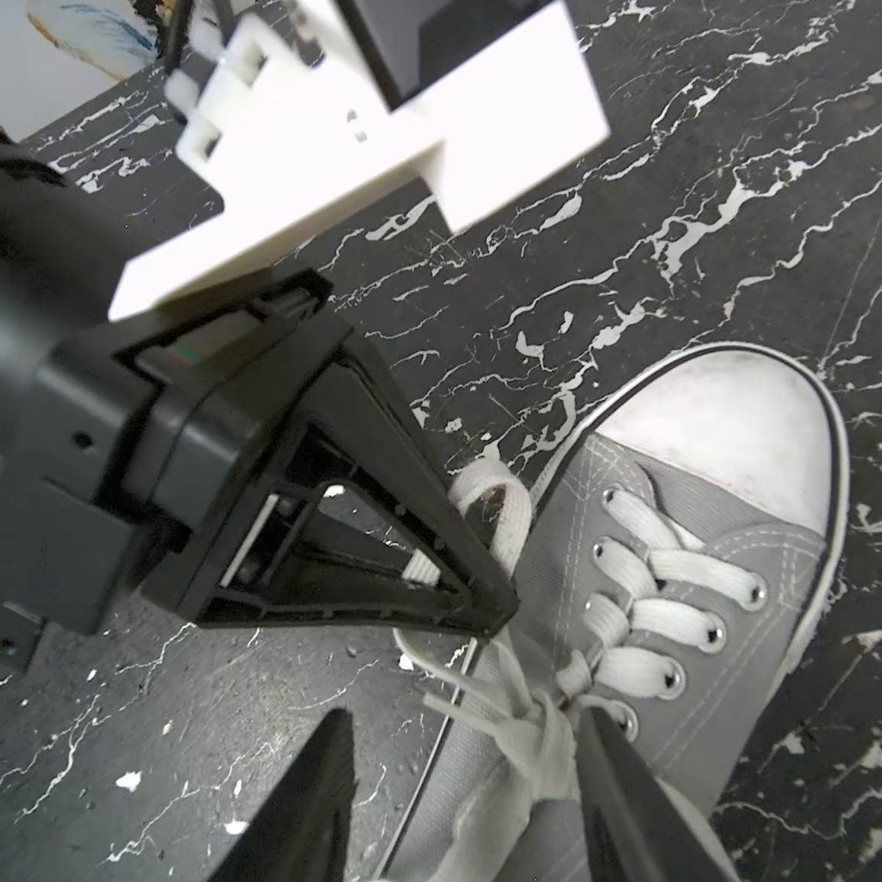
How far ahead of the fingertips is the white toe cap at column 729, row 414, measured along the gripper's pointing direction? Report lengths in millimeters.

84 millimeters.

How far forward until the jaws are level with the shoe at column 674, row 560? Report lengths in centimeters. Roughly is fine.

5 centimeters.

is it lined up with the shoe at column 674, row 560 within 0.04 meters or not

No.

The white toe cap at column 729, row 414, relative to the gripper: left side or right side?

Right.

